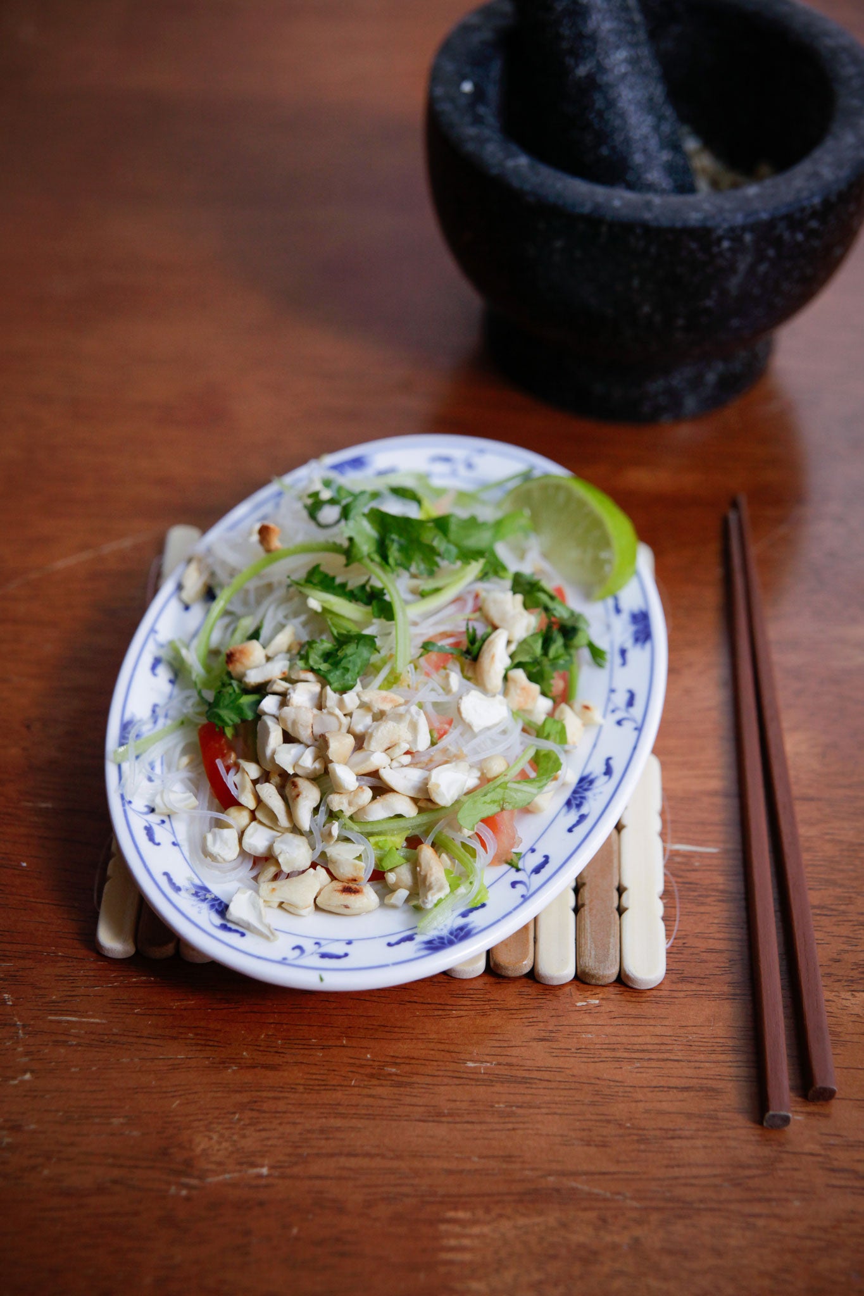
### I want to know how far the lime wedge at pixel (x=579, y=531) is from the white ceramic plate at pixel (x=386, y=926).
roughly 15.8 centimeters

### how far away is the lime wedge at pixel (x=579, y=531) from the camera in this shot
roughly 52.6 centimeters

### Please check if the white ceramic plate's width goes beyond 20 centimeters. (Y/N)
N

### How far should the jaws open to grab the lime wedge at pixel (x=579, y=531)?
roughly 2.9 centimeters

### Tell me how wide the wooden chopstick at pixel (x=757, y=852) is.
roughly 0.6 centimeters

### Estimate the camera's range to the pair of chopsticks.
roughly 48.4 centimeters

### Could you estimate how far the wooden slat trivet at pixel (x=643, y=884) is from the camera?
roughly 47.4 centimeters

